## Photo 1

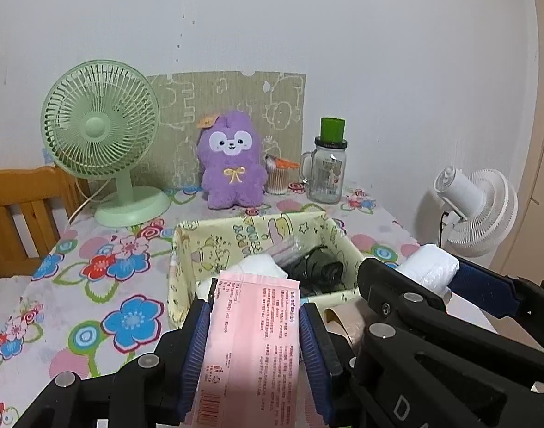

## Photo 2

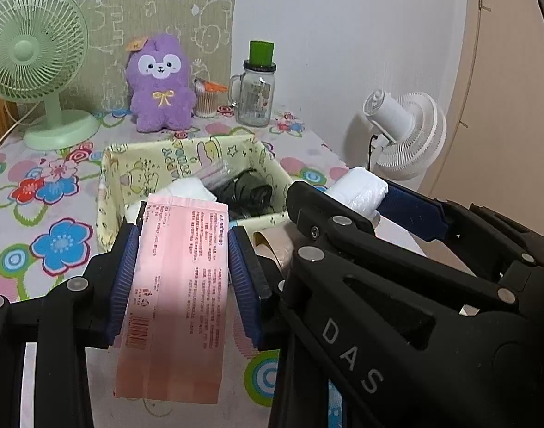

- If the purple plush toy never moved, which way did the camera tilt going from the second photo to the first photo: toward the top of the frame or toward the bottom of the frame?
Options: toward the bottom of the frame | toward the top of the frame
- toward the top of the frame
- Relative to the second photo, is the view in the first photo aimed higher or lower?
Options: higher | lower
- higher
